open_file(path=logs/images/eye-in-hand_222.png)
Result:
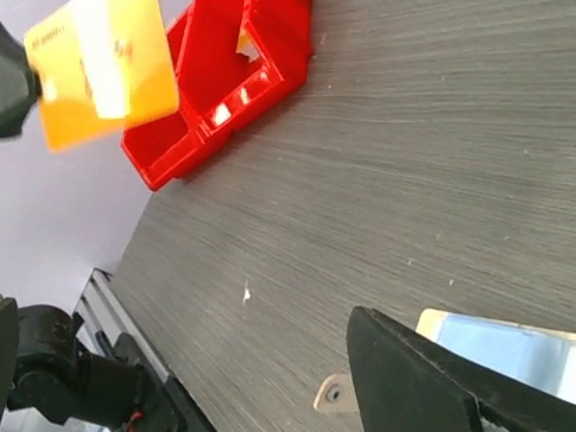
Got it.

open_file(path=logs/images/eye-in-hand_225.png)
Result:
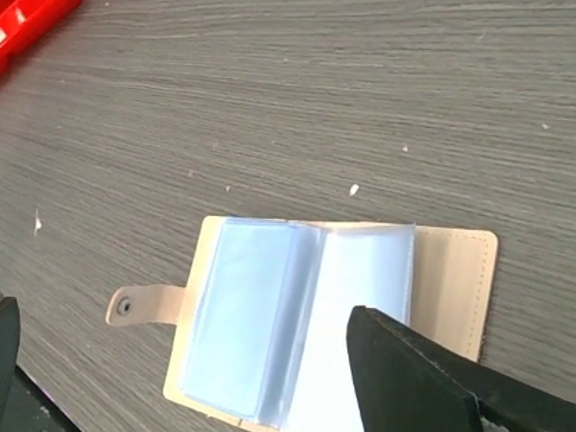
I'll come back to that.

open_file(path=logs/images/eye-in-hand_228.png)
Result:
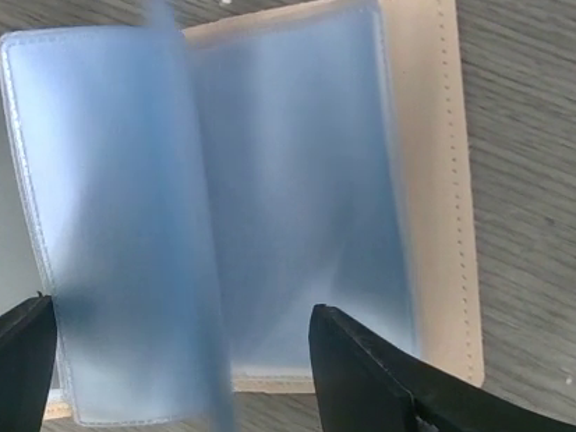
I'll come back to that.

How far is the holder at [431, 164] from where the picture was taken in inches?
6.3

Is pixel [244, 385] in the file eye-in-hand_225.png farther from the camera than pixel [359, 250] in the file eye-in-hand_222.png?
no

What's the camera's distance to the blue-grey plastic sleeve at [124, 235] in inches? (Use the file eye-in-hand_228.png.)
5.7

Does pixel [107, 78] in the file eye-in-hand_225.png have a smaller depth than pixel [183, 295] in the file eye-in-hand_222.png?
yes

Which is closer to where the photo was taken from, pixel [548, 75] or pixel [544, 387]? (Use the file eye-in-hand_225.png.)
pixel [544, 387]

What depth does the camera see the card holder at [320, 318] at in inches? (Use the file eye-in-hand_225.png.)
10.7

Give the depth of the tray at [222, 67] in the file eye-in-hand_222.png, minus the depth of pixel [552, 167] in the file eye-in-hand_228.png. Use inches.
19.2

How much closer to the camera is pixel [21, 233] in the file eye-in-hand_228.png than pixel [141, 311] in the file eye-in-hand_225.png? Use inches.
5.7

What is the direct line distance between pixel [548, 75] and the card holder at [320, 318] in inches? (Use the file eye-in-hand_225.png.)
5.2

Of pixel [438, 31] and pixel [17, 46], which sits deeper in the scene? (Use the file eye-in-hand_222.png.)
pixel [438, 31]

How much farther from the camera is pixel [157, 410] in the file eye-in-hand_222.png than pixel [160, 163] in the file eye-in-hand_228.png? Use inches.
14.3

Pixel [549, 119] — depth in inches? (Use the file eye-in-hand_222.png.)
13.3

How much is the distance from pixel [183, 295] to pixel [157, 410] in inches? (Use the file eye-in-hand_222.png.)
4.6

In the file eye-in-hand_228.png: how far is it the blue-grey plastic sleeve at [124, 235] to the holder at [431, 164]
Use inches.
3.1

